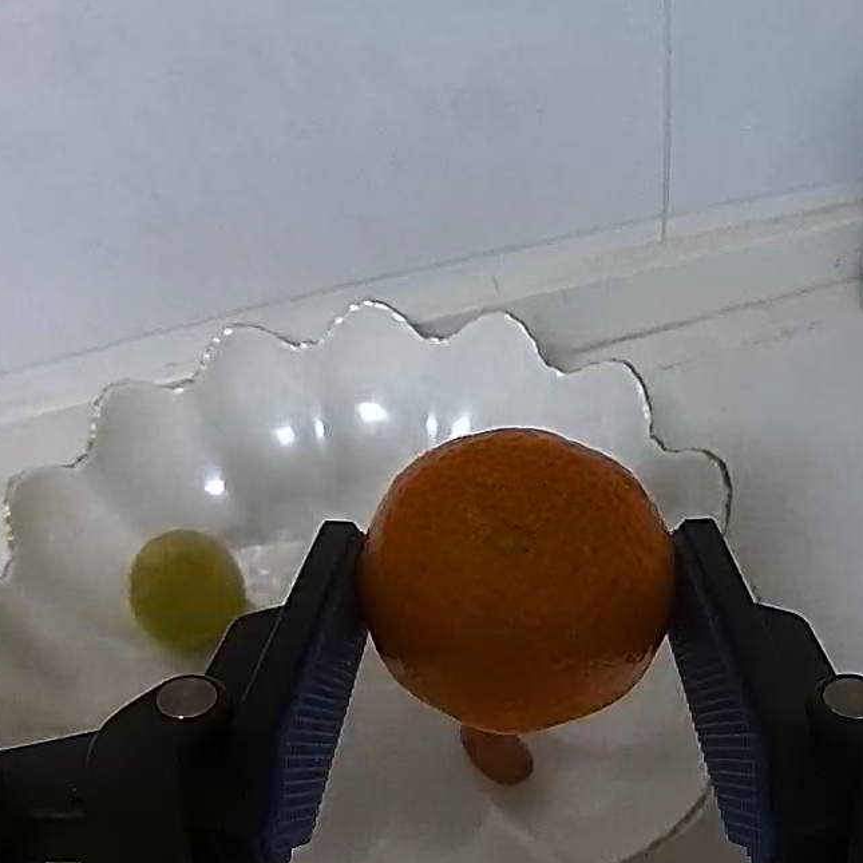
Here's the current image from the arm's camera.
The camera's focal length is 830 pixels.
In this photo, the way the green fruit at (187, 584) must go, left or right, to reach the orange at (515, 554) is right.
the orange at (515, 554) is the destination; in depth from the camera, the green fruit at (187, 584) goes closer
